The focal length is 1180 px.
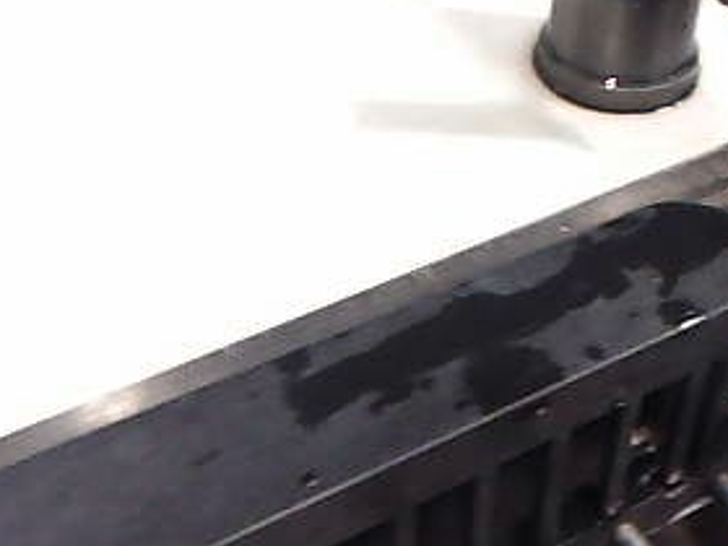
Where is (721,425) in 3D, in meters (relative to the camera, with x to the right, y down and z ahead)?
(0.090, 0.039, 0.295)

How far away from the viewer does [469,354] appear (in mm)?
252

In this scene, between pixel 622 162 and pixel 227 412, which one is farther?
pixel 622 162

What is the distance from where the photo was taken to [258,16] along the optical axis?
1.117 feet

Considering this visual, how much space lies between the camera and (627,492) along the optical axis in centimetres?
29.6

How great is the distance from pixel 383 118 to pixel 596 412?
0.356 ft

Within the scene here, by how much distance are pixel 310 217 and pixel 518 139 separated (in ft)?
0.206

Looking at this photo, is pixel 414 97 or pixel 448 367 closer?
pixel 448 367

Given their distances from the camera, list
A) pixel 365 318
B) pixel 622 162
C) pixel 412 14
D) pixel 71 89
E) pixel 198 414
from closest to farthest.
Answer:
pixel 198 414 < pixel 365 318 < pixel 622 162 < pixel 71 89 < pixel 412 14

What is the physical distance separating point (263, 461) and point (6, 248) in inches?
3.83

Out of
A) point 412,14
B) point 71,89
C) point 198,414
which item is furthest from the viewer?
point 412,14

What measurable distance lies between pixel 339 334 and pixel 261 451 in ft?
0.110

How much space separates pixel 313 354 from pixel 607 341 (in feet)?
0.208

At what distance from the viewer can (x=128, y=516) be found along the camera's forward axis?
0.226m

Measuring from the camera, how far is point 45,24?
31.5 centimetres

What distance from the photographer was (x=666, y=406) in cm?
27.7

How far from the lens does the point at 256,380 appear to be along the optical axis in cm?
24.7

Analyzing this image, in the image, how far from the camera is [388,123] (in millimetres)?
323

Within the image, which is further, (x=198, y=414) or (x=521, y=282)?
(x=521, y=282)

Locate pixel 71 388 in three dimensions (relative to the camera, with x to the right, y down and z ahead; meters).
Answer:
(-0.062, 0.024, 0.258)

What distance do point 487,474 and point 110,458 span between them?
0.256ft

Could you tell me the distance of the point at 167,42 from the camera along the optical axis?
333 mm

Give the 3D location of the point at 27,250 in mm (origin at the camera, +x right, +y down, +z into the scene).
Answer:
(-80, -6, 290)
